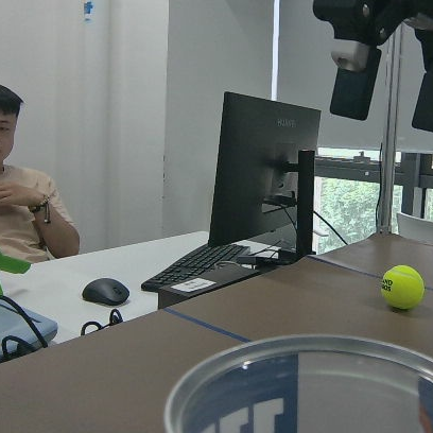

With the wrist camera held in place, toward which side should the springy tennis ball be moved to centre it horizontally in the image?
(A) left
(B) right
A
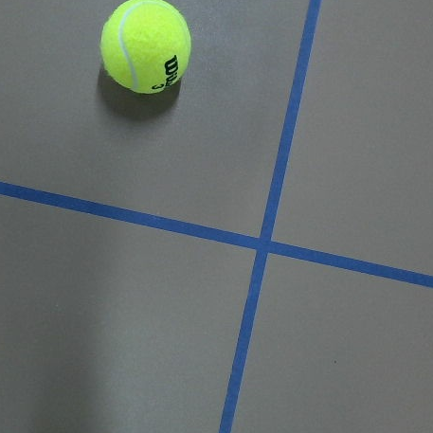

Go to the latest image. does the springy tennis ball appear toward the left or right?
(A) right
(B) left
B
